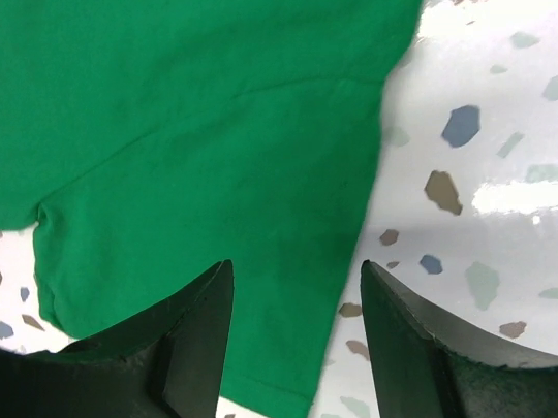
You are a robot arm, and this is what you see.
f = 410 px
As far as I can tell, the green cloth located at column 188, row 124 is 19 centimetres from the camera.
The direct distance between the spot at column 332, row 37 and the green cloth located at column 188, row 124 works out to 7 centimetres.
Relative to the camera, the spot at column 360, row 29 sits at a depth of 15 centimetres.
